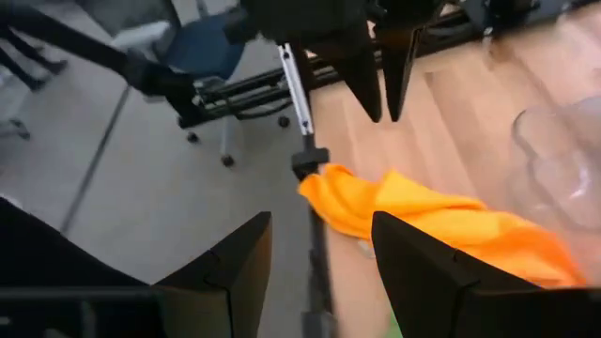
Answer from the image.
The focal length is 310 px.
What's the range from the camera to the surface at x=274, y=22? That's 0.176 m.
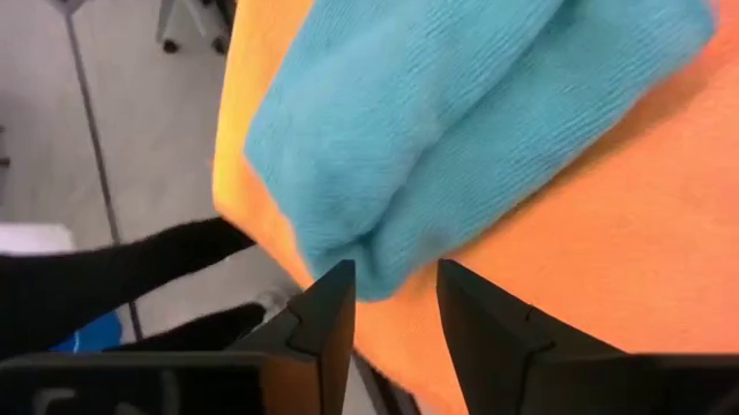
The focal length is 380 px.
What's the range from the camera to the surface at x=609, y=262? That's 0.106 m.
